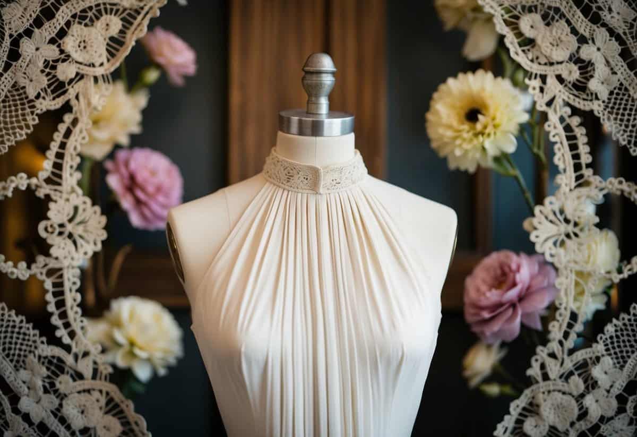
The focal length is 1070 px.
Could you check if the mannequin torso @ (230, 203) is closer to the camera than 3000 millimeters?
yes
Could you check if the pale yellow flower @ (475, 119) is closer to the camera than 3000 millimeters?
yes
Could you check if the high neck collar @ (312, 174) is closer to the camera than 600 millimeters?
no
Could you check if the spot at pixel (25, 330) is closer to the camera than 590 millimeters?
no
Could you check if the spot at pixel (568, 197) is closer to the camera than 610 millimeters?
no
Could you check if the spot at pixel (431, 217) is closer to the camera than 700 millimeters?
no
